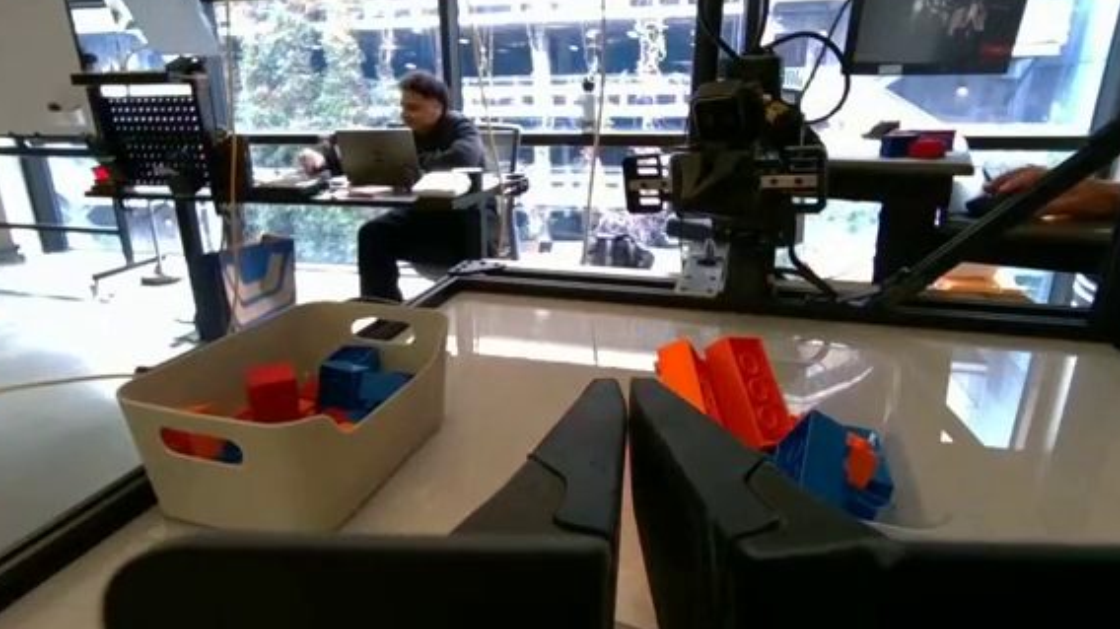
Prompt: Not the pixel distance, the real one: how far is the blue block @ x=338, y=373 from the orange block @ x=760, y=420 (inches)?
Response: ~11.3 in

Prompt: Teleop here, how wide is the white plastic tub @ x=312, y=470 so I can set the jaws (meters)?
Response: 0.196 m

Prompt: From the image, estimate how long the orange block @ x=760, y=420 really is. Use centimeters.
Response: Best guess, 6.2 cm.

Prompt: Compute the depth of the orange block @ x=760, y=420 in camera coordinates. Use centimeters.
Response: 34.4 cm from the camera.

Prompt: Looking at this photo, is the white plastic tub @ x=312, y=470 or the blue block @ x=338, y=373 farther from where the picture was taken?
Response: It would be the blue block.

